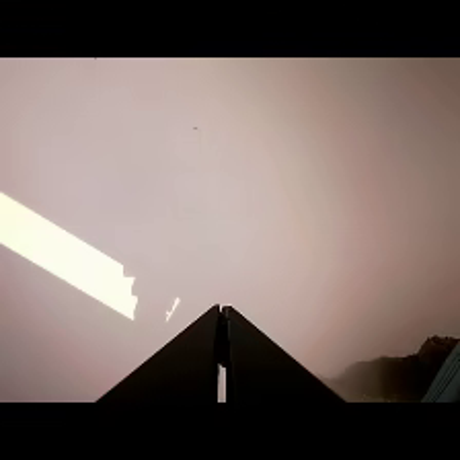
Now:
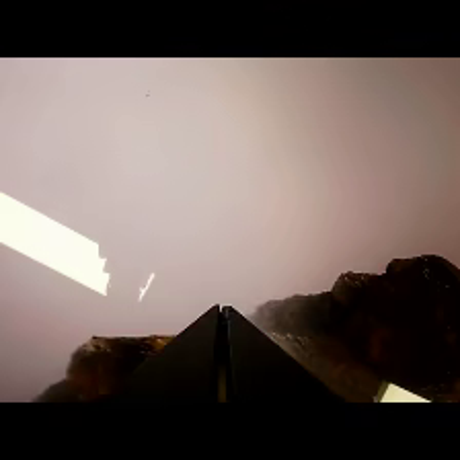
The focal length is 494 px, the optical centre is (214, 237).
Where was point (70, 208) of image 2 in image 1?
[102, 232]
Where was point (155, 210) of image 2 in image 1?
[182, 236]
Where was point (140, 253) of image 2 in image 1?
[167, 278]
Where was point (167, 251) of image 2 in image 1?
[193, 277]
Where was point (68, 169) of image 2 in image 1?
[101, 195]
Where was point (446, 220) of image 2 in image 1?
out of view
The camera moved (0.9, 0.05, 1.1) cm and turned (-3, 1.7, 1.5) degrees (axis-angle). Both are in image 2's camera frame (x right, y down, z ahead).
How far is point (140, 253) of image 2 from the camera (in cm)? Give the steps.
In image 1: (167, 278)
Lens distortion: small
Without the rotation = (167, 278) rotated by (3, -1.7, -1.5) degrees = (153, 254)
Parallax in x = 153 - 140 = 13 px
Pixels from centre = 153 - 214 = -61 px
Depth = (focal length * move right - pixels from centre * move ahead) / parallax = (494 * 0.9 - (-61) * 1.1) / 13 = (444.6 - (-67.1)) / 13 = 511.7 / 13 = 39.4 cm
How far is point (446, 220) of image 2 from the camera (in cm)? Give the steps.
In image 1: out of view, so can't triangulate
Depth ~ 42.1 cm
